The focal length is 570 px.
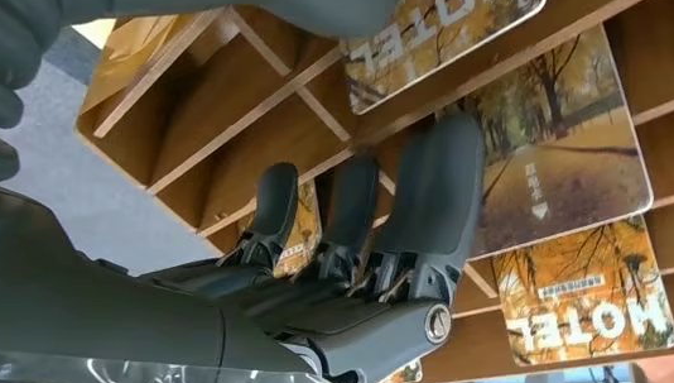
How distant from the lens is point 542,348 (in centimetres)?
19.3

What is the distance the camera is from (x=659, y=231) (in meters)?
0.18

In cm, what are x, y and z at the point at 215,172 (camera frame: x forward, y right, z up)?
(24.3, -5.0, 0.8)

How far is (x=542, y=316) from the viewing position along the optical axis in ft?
0.64

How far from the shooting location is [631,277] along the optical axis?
0.17 m

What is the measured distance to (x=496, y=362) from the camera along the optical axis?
246 mm

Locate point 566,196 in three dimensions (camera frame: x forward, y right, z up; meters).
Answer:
(0.147, 0.062, -0.001)

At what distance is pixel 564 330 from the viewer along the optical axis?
188 mm

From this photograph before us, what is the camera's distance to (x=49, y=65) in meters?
1.55

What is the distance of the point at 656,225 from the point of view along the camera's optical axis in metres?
0.18

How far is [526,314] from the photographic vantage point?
0.648 ft
